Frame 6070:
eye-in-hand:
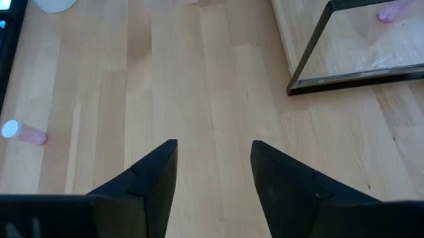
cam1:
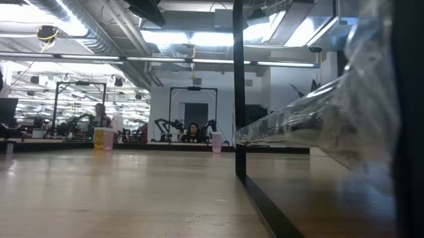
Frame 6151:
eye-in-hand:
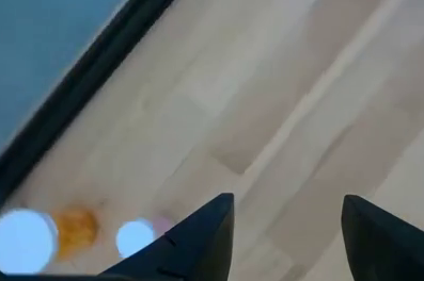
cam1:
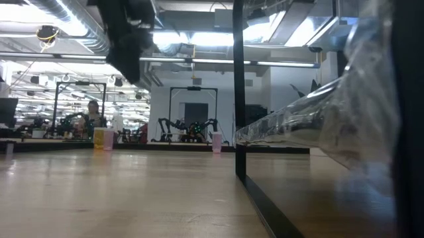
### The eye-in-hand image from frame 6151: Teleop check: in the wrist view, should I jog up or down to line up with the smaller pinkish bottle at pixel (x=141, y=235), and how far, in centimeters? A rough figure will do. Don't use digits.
Eight centimetres down

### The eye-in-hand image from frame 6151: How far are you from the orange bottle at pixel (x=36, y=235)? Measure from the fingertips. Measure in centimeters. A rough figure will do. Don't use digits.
Twenty centimetres

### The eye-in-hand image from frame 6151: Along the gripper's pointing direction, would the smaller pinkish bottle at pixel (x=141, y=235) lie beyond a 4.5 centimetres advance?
Yes

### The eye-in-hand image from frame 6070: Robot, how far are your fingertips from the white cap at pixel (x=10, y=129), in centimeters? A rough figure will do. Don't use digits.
Thirty-six centimetres

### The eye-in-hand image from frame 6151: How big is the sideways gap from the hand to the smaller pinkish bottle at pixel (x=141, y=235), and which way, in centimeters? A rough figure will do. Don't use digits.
Nine centimetres to the left

